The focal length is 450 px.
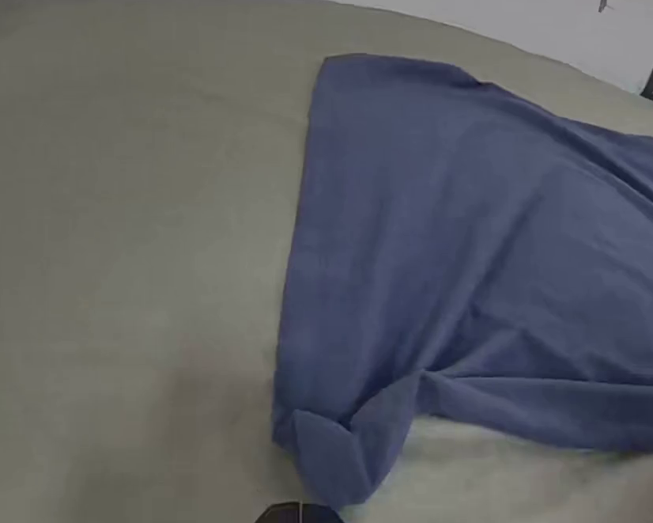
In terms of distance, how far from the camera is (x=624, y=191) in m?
0.406

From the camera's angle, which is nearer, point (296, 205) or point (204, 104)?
point (296, 205)

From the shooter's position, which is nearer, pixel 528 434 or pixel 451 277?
pixel 528 434

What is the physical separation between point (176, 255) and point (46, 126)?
7.99 inches

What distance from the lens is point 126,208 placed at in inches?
10.34

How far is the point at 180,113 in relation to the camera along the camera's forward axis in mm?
357

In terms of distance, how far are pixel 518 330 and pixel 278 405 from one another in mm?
151

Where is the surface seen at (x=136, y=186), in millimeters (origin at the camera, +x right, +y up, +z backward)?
(-124, 52, -278)

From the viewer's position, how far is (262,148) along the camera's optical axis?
333 mm

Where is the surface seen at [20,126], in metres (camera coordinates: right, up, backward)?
(-0.259, 0.126, -0.320)

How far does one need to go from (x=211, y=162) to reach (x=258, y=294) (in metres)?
0.122

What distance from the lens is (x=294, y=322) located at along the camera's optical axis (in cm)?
23.4

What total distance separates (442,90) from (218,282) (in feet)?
1.180

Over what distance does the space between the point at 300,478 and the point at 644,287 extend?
30.7 cm

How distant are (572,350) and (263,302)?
7.52 inches

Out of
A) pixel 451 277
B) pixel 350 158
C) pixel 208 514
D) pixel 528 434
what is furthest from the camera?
pixel 350 158

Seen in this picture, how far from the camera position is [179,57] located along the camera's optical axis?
1.502 ft

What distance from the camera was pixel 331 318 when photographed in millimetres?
239

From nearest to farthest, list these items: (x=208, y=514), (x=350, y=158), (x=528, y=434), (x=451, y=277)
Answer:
(x=208, y=514), (x=528, y=434), (x=451, y=277), (x=350, y=158)

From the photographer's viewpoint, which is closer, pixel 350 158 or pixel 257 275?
pixel 257 275

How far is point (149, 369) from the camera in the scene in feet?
0.658

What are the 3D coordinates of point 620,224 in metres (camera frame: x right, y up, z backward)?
(0.274, 0.043, -0.363)

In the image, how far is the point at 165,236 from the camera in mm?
252
